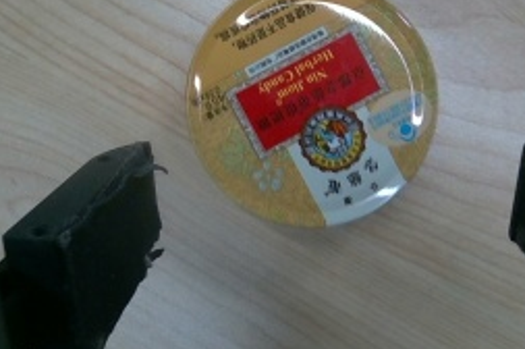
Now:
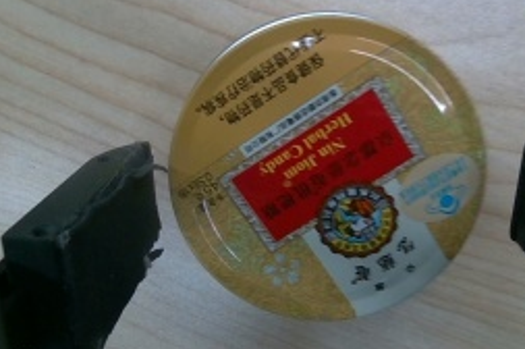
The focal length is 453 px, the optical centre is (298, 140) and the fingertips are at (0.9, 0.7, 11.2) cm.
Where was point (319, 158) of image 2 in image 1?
[306, 83]
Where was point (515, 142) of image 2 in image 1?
[469, 112]
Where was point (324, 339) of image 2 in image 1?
[299, 278]
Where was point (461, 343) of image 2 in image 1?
[421, 295]
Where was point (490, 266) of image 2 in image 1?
[449, 223]
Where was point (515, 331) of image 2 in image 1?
[469, 287]
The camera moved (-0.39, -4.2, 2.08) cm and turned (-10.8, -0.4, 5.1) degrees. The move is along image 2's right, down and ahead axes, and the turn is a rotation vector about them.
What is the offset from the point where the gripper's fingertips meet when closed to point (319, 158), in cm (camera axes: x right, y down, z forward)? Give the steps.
Same point in image 1: (306, 83)
Lens distortion: small
With the camera's turn undone = (306, 83) rotated by (10.8, 0.4, -5.1) degrees = (300, -8)
Parallax in y = -8 - 158 = -166 px
Pixels from centre = -8 - 140 = -148 px
Depth = (focal length · move down - pixels from centre · move ahead) / parallax = (453 · (-4.2) - (-148) · 2.08) / (-166) = (-1902.6 - (-307.84)) / (-166) = -1594.76 / (-166) = 9.6 cm
Right of the camera = (x - centre x) · depth / focal length = (319 - 298) · 9.6 / 453 = 0.4 cm
Down from the camera = (y - centre y) · depth / focal length = (158 - 140) · 9.6 / 453 = 0.4 cm
From the fingertips = (right, down, depth) - fingertips = (0.4, 0.4, 9.6) - (0.9, 0.7, 11.2) = (-0.5, -0.3, -1.6) cm
Between the fingers? yes
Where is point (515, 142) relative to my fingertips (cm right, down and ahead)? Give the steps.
Same point in image 1: (469, 112)
Lens distortion: small
With the camera's turn undone = (469, 112) rotated by (10.8, 0.4, -5.1) degrees = (471, 8)
Parallax in y = 8 - 142 = -134 px
Pixels from centre = 8 - 140 = -132 px
Depth = (focal length · move down - pixels from centre · move ahead) / parallax = (453 · (-4.2) - (-132) · 2.08) / (-134) = (-1902.6 - (-274.56)) / (-134) = -1628.04 / (-134) = 12.1 cm
Right of the camera = (x - centre x) · depth / focal length = (515 - 298) · 12.1 / 453 = 5.8 cm
Down from the camera = (y - centre y) · depth / focal length = (142 - 140) · 12.1 / 453 = 0.1 cm
From the fingertips = (right, down, depth) - fingertips = (5.8, 0.1, 12.1) - (0.9, 0.7, 11.2) = (4.9, -0.6, 0.9) cm
Between the fingers? maybe
